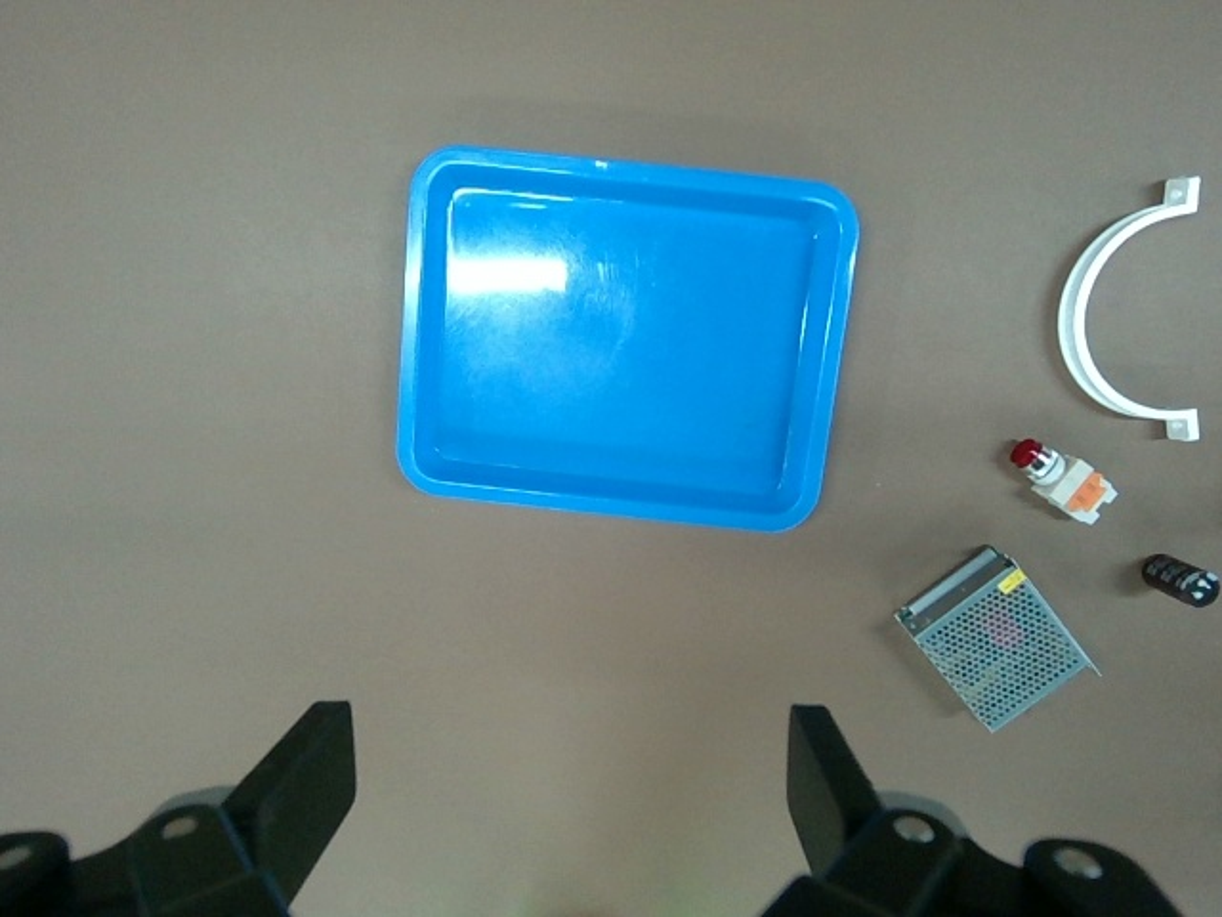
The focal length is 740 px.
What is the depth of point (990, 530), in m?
0.612
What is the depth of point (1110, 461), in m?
0.599
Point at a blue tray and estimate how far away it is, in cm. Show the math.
Location: (625, 325)
Edge pixels: (405, 316), (838, 361)
Size in the image = √((838 - 405)² + (361 - 316)²) = 435 px
Actual size ≈ 33.3 cm
Depth = focal length · actual size / size in the image = 740 · 33.3 / 435 = 56.6 cm
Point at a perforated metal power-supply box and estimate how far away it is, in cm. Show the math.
Location: (986, 629)
Edge pixels: (946, 577), (1040, 699)
Size in the image = √((1040 - 946)² + (699 - 577)²) = 154 px
Actual size ≈ 12.3 cm
Depth = focal length · actual size / size in the image = 740 · 12.3 / 154 = 59.1 cm
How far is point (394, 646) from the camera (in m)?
0.642
